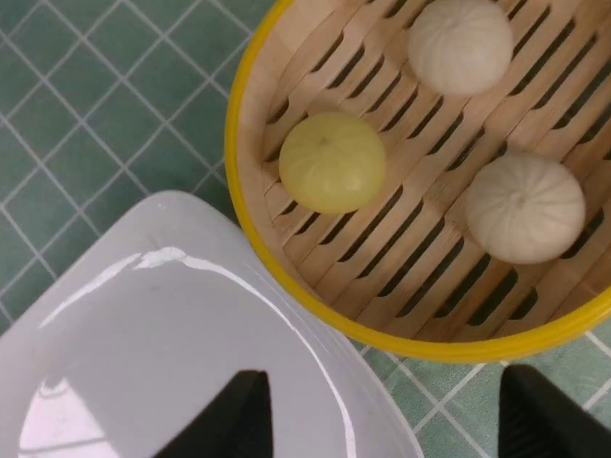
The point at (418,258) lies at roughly 33.3 centimeters from the camera.
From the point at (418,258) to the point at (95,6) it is 29.9 centimeters.
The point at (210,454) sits 8.6 centimeters from the camera.
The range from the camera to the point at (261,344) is 36.6 centimeters.
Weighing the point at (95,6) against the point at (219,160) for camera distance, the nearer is the point at (219,160).
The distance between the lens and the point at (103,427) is 38.9 centimeters.
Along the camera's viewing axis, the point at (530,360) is 32.5 centimeters out.
